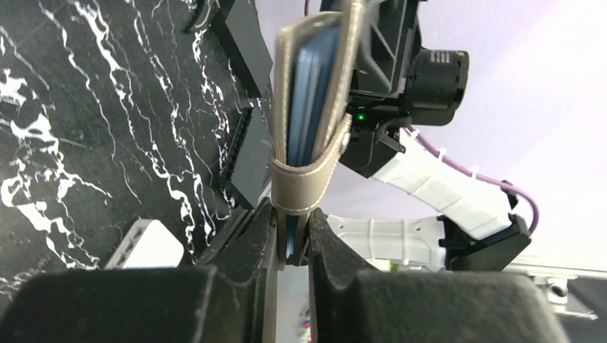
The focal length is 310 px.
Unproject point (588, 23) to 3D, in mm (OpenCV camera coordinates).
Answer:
(488, -255, 516)

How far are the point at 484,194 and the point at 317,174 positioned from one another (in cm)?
35.7

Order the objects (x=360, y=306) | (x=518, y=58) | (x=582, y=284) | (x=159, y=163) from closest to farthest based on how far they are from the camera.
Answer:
(x=360, y=306) → (x=159, y=163) → (x=518, y=58) → (x=582, y=284)

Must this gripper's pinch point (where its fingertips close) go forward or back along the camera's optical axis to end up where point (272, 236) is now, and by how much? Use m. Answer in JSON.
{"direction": "back", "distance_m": 0.044}

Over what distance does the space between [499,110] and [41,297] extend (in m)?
0.743

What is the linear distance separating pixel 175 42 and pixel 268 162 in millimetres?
282

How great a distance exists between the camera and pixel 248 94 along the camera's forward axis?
587 millimetres

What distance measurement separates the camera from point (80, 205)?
27.7 cm

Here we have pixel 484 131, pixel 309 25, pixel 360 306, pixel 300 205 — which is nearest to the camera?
pixel 360 306

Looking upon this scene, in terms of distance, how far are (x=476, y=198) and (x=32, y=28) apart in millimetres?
466

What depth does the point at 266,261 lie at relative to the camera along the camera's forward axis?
0.086 metres

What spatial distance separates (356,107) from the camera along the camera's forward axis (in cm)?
32.8

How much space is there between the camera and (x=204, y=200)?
0.458 meters

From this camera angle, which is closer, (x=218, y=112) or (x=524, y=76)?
(x=218, y=112)

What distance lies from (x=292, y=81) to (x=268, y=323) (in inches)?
2.74

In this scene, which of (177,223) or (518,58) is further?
(518,58)

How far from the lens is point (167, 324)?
0.100 feet

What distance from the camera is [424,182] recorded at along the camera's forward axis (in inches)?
14.49

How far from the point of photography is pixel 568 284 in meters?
0.721

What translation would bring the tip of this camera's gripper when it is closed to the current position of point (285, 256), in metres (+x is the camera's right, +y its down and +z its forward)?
(-0.003, 0.017, -0.017)

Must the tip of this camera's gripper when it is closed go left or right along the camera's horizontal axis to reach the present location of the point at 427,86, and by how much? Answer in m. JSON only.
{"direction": "right", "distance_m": 0.121}

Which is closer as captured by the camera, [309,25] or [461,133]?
[309,25]

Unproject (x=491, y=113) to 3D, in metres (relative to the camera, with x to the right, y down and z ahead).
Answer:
(0.395, -0.124, 0.626)

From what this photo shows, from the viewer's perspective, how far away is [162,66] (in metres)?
0.373

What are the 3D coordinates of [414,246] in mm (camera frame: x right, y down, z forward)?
(173, 108, 458)

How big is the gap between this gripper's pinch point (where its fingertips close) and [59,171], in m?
0.229

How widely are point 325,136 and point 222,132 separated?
1.413 ft
